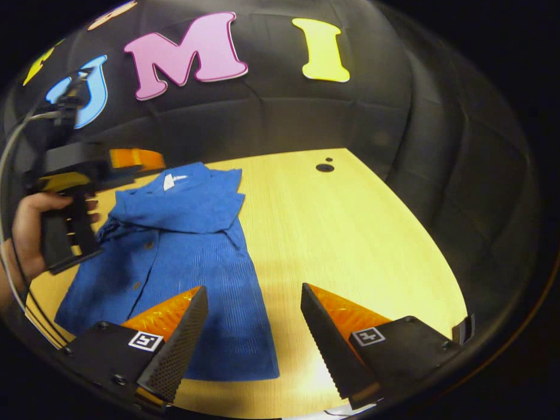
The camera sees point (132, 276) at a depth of 0.243 meters.
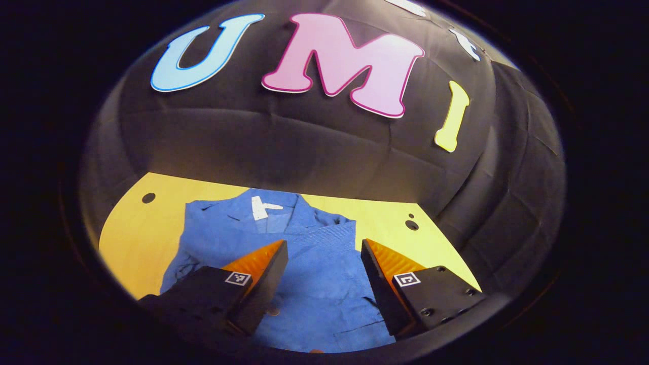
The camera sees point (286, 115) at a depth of 0.338 meters.
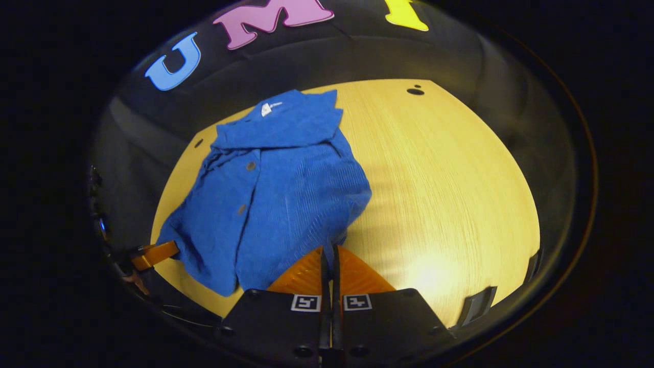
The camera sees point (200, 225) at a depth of 0.243 meters.
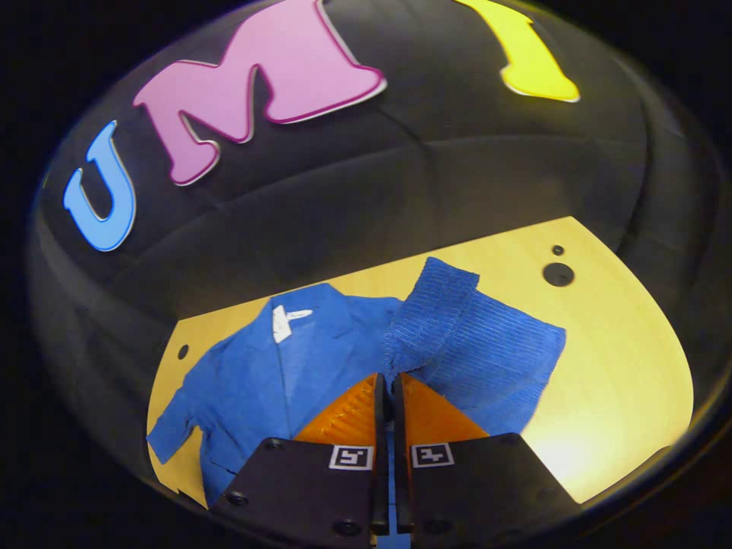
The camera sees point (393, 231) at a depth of 0.402 meters.
